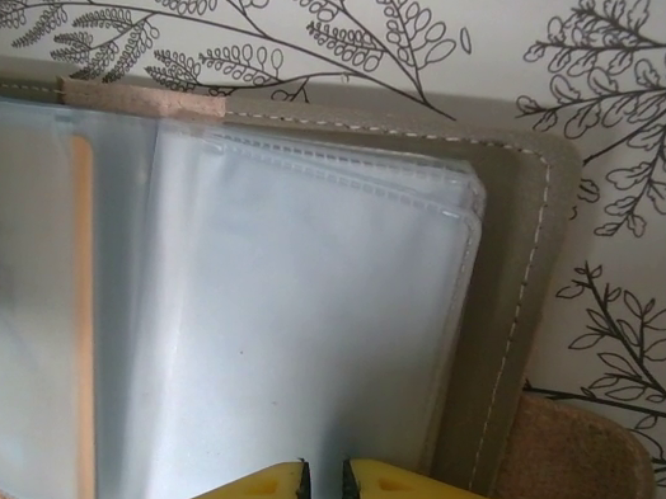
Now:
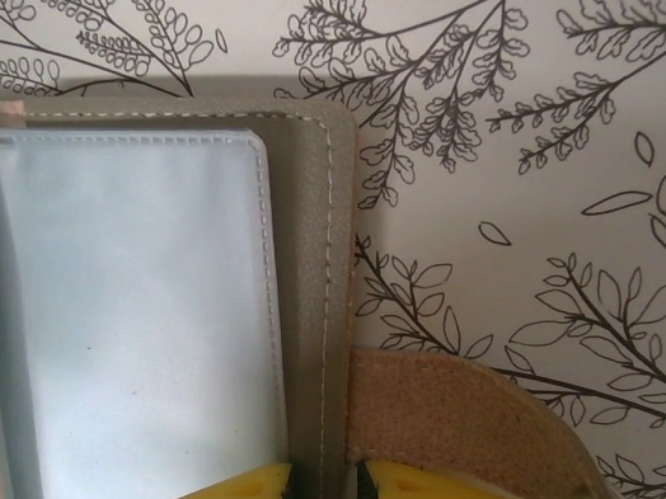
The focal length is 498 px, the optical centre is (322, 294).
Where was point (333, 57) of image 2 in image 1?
[596, 67]
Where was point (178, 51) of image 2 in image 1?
[415, 48]
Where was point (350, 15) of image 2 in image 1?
[626, 21]
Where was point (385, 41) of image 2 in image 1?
[665, 52]
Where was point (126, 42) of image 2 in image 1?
[359, 35]
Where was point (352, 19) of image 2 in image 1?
[628, 25]
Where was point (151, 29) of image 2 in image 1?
[389, 24]
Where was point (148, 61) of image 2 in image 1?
[379, 56]
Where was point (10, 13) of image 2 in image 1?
[243, 0]
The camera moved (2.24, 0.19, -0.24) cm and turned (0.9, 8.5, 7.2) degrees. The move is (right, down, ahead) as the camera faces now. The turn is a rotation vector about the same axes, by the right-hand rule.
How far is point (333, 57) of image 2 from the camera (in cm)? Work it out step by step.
In image 1: (596, 67)
Lens distortion: small
Without the rotation = (596, 67) rotated by (-0.9, -8.5, -7.2) degrees = (478, 64)
Parallax in x = 478 − 333 = 145 px
Pixels from centre = 478 − 322 = 156 px
Depth = (focal length × move right − pixels from centre × move ahead) ÷ parallax = (498 × 2.24 − 156 × (-0.24)) ÷ 145 = (1115.52 − (-37.44)) ÷ 145 = 1152.96 ÷ 145 = 8.0 cm
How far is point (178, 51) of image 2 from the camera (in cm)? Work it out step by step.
In image 1: (415, 48)
Lens distortion: small
Without the rotation = (415, 48) rotated by (-0.9, -8.5, -7.2) degrees = (310, 56)
Parallax in x = 310 − 178 = 132 px
Pixels from centre = 310 − 322 = -12 px
Depth = (focal length × move right − pixels from centre × move ahead) ÷ parallax = (498 × 2.24 − (-12) × (-0.24)) ÷ 132 = (1115.52 − 2.88) ÷ 132 = 1112.64 ÷ 132 = 8.4 cm
